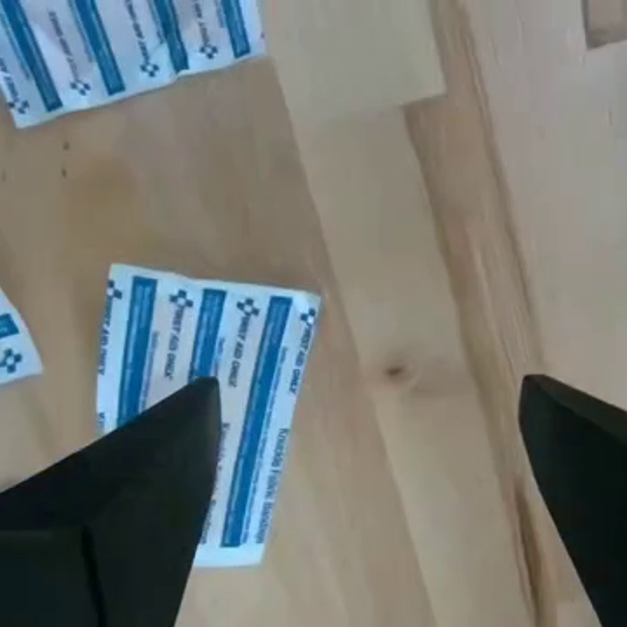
In a frame centered on the white blue-striped packet seen at (x=80, y=53) with image x pointing right, is the x coordinate of the blue-striped strip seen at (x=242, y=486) negative or positive? positive
In the camera's view, would moving the gripper a little to the left bring it sideways nearer to the white blue-striped packet seen at (x=80, y=53)? yes
